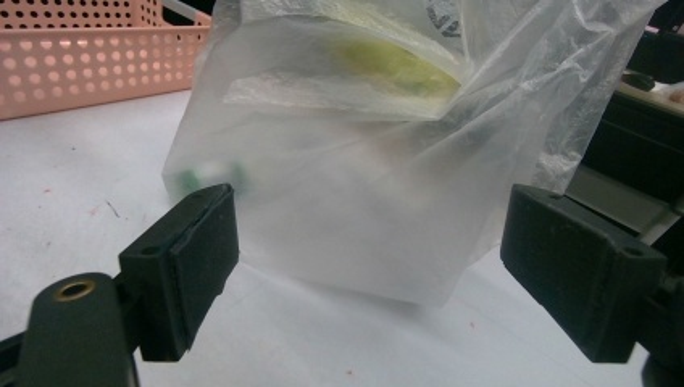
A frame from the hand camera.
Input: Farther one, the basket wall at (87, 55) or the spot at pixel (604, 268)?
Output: basket wall at (87, 55)
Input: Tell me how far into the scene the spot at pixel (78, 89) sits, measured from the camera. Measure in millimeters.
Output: 359
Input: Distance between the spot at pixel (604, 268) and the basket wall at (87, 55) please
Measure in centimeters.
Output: 44
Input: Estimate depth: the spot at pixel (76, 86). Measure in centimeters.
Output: 36
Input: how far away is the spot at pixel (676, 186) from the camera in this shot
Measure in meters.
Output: 1.31
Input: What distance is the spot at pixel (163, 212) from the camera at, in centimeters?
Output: 28
